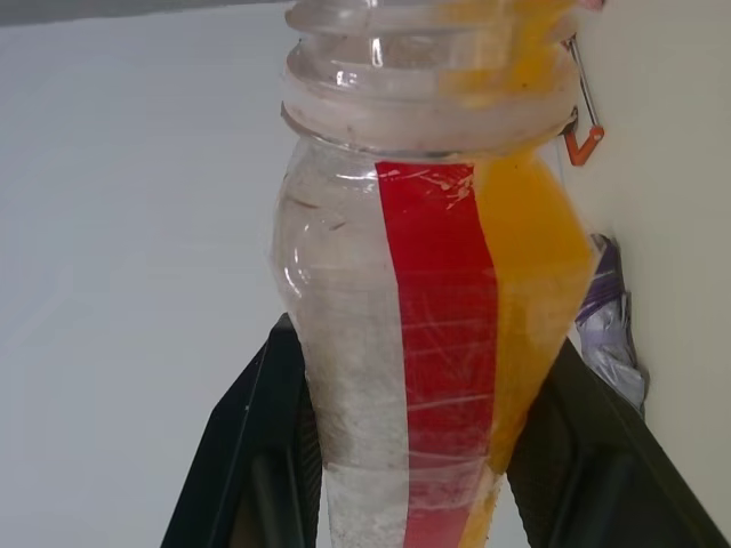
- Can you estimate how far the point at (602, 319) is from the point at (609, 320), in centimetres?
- 0.6 cm
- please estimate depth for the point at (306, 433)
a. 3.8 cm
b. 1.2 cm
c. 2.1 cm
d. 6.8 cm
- d. 6.8 cm
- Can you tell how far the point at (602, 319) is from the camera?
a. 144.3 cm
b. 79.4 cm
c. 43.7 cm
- c. 43.7 cm
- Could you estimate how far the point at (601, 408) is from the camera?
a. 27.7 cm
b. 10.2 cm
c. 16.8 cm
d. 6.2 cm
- d. 6.2 cm
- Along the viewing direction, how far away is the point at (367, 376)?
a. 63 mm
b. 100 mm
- a. 63 mm
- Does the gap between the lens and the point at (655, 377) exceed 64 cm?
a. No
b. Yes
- a. No
